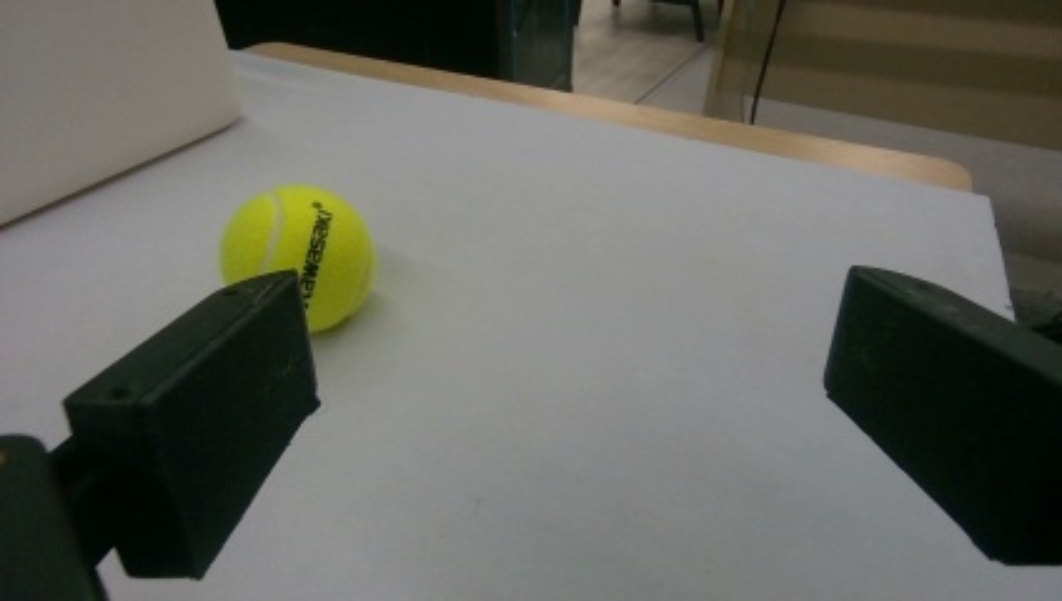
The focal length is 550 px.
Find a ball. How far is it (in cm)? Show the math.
Position in the image: (299, 256)
Opposite edges: (238, 214), (370, 290)
Size in pixels = sqrt((370 - 238)**2 + (290 - 214)**2) = 152 px
Real size ~ 6.2 cm
Depth = focal length * real size / size in pixels = 550 * 6.2 / 152 = 22.4 cm
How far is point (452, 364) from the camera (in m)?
0.24
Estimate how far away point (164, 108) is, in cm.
38.8
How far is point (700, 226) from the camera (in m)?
0.32
